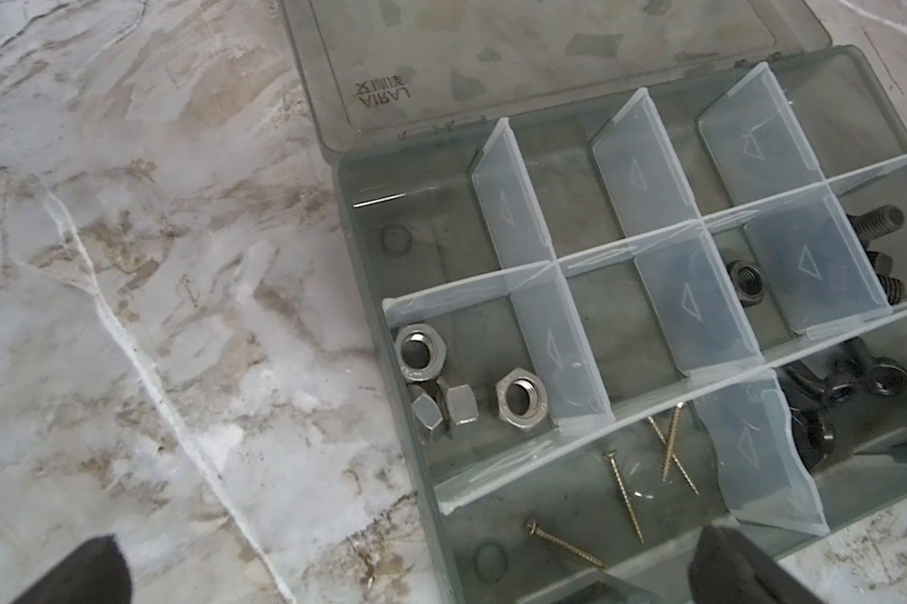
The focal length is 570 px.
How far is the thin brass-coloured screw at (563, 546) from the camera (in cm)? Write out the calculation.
Real size ~ 3.8 cm
Edges: (526, 523), (598, 568)
Apparent size = sqrt((598 - 526)**2 + (568 - 523)**2) = 85 px
Depth = focal length * real size / apparent size = 570 * 3.8 / 85 = 25.5 cm
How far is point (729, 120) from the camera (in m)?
0.313
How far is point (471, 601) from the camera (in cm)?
24.3
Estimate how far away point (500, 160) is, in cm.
25.9
